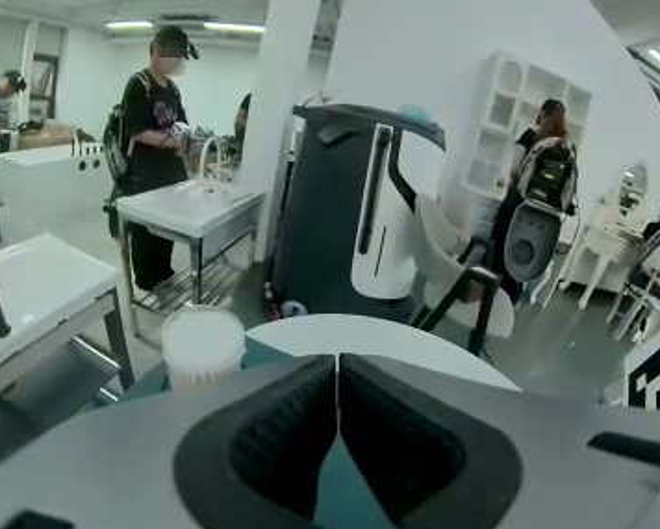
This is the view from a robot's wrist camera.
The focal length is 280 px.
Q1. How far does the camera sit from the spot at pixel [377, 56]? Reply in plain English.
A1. The spot at pixel [377, 56] sits 2.01 m from the camera.

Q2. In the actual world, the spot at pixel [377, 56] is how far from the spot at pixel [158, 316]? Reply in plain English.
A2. The spot at pixel [158, 316] lies at a distance from the spot at pixel [377, 56] of about 2.55 m.

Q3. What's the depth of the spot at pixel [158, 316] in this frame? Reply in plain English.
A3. The distance between the camera and the spot at pixel [158, 316] comes out to 1.38 m.

